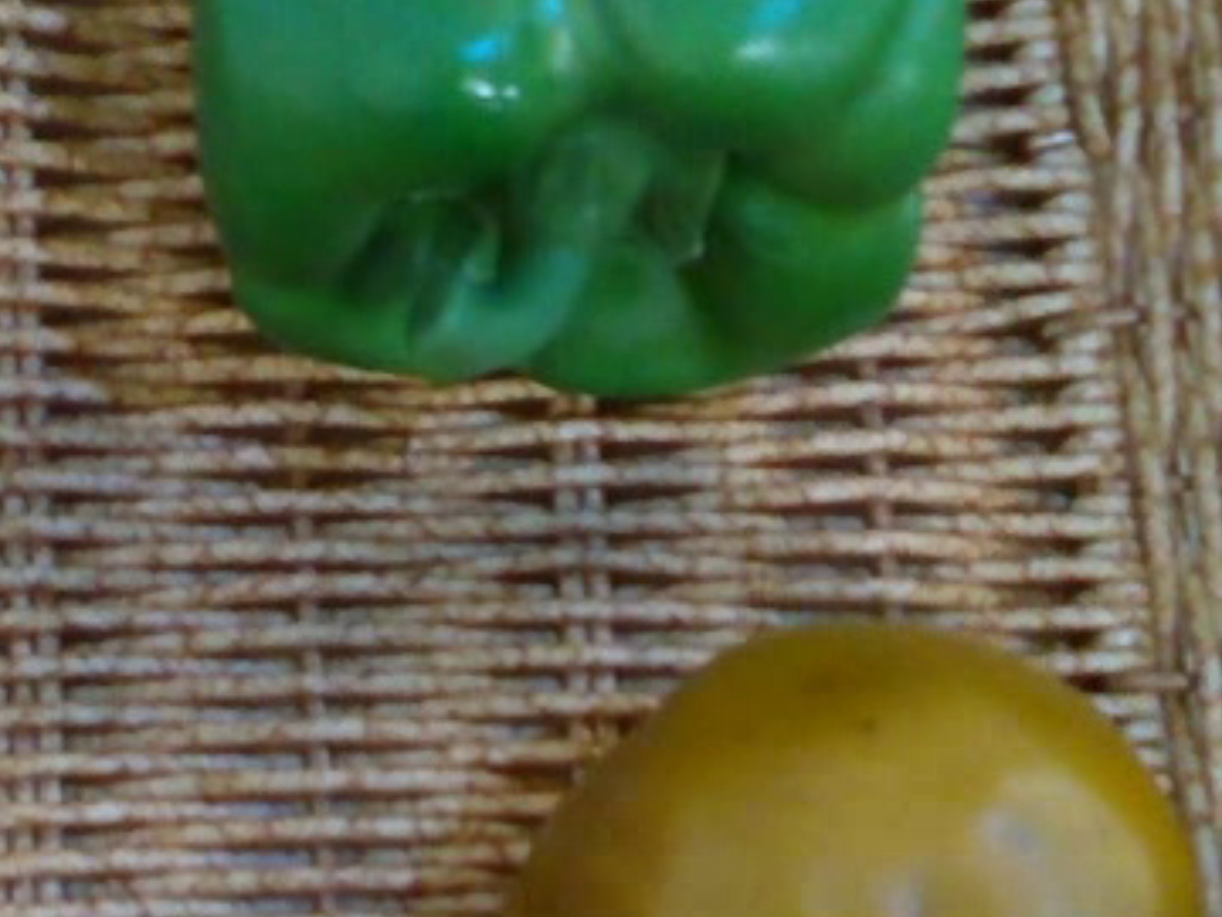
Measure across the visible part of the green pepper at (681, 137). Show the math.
True span ≈ 6.2 cm
Opposite edges: (201, 137), (945, 137)
Span in pixels = 945 − 201 = 744 px
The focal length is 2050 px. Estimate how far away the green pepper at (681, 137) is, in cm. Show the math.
Distance = focal length × true span ÷ span in pixels = 2050 × 6.2 ÷ 744 = 17.1 cm
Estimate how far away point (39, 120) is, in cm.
22.5
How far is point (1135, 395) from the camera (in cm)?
22.6
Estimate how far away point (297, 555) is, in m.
0.218
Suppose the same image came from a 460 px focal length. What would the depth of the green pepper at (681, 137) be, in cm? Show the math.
Distance = focal length × true span ÷ span in pixels = 460 × 6.2 ÷ 744 = 3.8 cm
